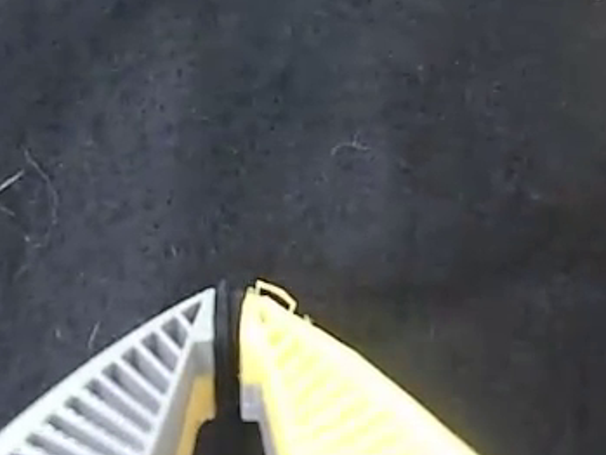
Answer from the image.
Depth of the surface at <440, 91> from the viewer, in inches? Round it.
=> 5
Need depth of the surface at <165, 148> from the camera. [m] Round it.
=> 0.13
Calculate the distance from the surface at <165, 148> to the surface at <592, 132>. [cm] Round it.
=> 7
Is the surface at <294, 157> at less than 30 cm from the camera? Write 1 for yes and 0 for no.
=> 1
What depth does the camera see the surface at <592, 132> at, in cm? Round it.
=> 13
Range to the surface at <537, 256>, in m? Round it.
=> 0.13
